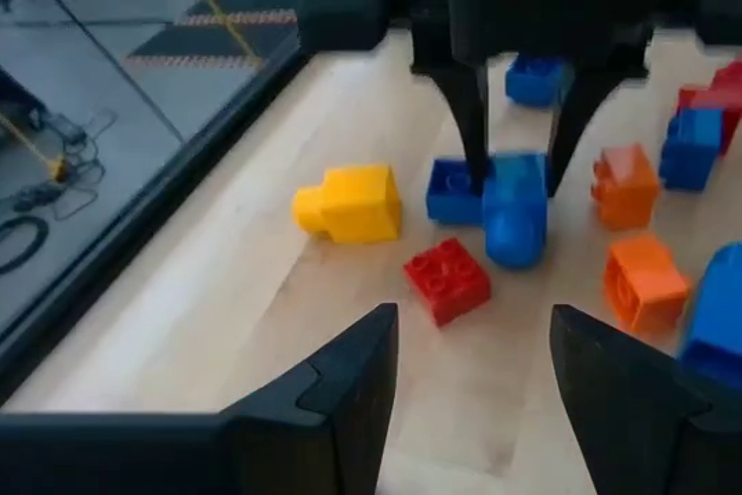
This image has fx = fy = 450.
What's the along-axis gap between the gripper tips and the blue brick at (513, 208)?
a: 30.0 cm
b: 18.3 cm
c: 11.1 cm
d: 6.8 cm
c

In the wrist cam view, is the blue brick at (513, 208) up or down from where the gripper points, and by how much?
Up by 0.3 cm

Lateral shift needed to align the end effector with the blue brick at (513, 208)?
a: left by 2.7 cm
b: right by 2.7 cm
b

